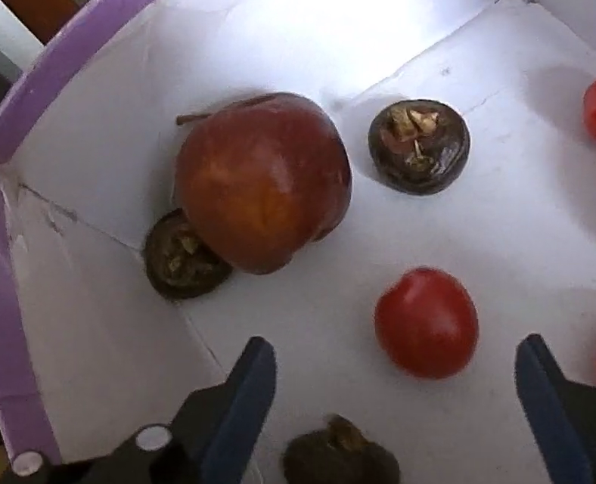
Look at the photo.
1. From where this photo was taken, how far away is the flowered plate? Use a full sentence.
I don't see the flowered plate anywhere in the frame.
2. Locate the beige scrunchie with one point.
I can't spot any beige scrunchie.
3. Give a pixel on a red tomato, and its distance along the optical axis in m.
<426, 323>, 0.149 metres
4. Estimate the camera's range to the large red apple. Tell me briefly.
I'd say 0.144 metres.
5. Any idea how far the point at <554, 302> is from the point at <575, 37>? Tell me briefly.
Around 0.137 metres, point to point.
6. distance from camera to the point at <45, 370>? Tell me briefly.
Its depth is about 0.103 metres.
